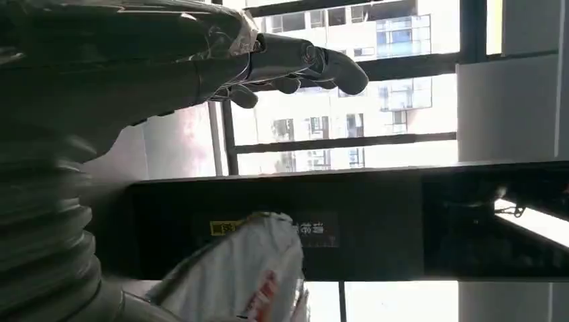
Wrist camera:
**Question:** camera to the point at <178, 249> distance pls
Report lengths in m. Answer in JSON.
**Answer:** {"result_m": 0.406}

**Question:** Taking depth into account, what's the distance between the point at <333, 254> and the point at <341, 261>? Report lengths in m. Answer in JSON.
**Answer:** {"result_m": 0.014}

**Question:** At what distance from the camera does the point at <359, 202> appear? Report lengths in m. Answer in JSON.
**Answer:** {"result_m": 0.358}

